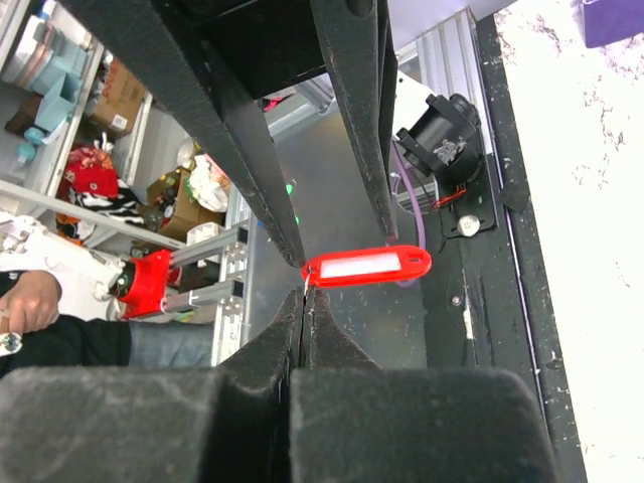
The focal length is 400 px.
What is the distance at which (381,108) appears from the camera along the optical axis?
15.6cm

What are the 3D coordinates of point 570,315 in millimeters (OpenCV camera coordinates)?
(264, 77, 421)

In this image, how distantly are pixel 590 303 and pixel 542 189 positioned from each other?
5.74 inches

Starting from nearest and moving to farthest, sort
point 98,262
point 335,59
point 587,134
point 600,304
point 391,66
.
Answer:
point 335,59, point 391,66, point 600,304, point 587,134, point 98,262

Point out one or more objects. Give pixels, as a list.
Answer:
- keys (306, 288)

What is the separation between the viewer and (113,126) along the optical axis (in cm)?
198.1

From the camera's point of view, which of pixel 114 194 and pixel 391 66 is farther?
pixel 114 194

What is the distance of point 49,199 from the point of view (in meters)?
1.641

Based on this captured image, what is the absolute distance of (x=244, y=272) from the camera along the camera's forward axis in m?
0.808

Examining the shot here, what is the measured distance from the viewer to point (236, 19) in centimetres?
12.8

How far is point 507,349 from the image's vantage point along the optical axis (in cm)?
45.3

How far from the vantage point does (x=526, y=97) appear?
530 millimetres

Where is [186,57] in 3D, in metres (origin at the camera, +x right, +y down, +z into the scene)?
(-0.038, -0.051, 0.108)

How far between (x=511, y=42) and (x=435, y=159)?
0.890 ft

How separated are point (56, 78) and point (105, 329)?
1436mm

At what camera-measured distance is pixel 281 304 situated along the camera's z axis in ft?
2.353

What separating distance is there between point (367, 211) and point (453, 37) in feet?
1.053

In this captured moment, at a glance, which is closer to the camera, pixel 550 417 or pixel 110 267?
pixel 550 417
